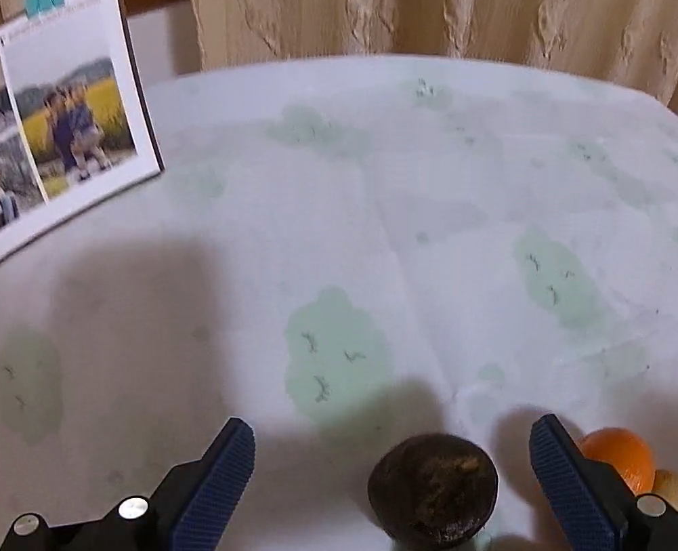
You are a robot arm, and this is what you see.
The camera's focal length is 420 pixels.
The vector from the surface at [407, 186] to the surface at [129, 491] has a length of 21cm.
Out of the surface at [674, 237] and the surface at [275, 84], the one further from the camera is the surface at [275, 84].
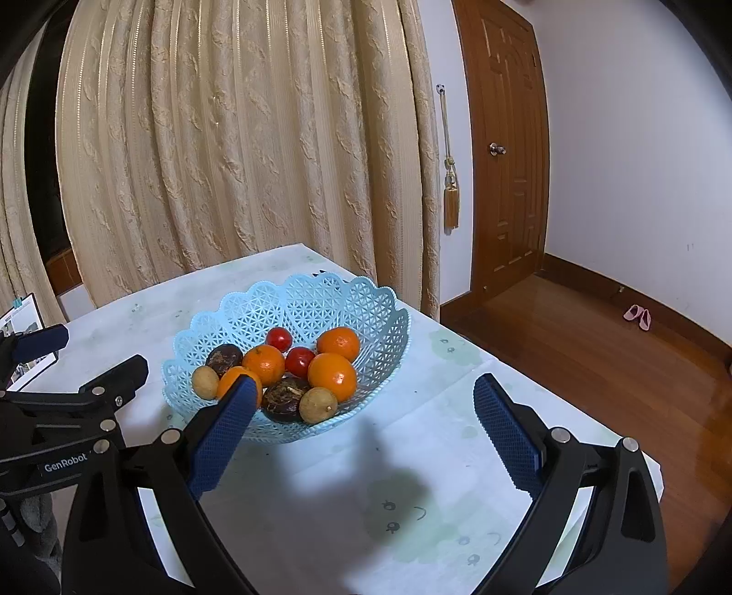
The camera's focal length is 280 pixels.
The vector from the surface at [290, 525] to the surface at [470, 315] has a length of 165cm.
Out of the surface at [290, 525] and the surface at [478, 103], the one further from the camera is the surface at [478, 103].
